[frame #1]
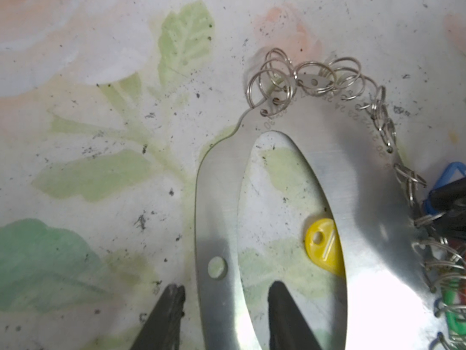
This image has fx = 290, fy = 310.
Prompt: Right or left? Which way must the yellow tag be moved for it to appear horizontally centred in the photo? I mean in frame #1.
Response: left

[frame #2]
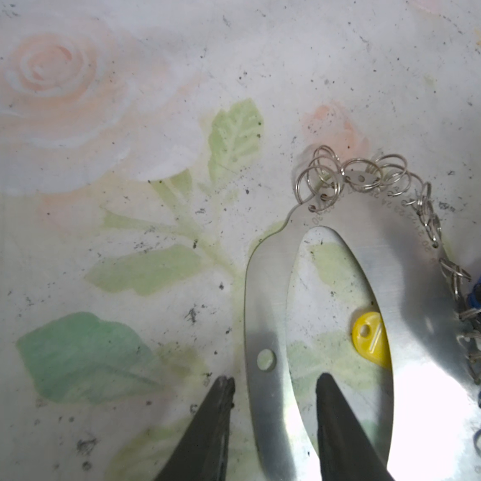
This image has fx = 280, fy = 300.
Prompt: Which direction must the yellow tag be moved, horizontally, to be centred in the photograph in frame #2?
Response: left

